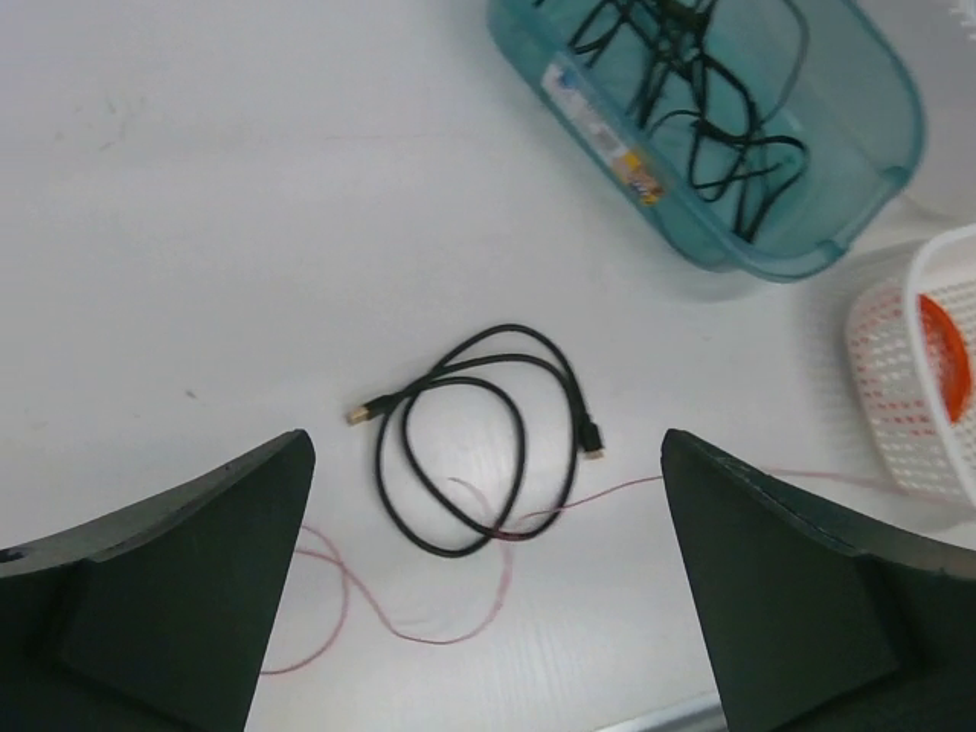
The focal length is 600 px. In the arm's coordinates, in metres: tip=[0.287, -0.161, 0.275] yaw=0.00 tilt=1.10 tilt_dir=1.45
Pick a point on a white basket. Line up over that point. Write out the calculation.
White basket: at (926, 450)
Where the gripper would land: (400, 476)
Error right in the picture ≈ 0.385 m
Error up in the picture ≈ 0.020 m
Picture right, in the arm's axes = (cos(yaw), sin(yaw)) = (cos(0.00), sin(0.00)) = (1.000, 0.000)
Picture up, in the arm's axes = (-sin(yaw), cos(yaw)) = (0.000, 1.000)
Move = error right × picture right + error up × picture up = 0.385 × (1.000, 0.000) + 0.020 × (0.000, 1.000) = (0.385, 0.020) m
Target = tip + move = (0.287, -0.161) + (0.385, 0.020) = (0.672, -0.141) m
Distance to move = √(0.385² + 0.020²) = 0.386 m
Lined up already (within 0.02 m)? 0.386 ≥ 0.02, so no
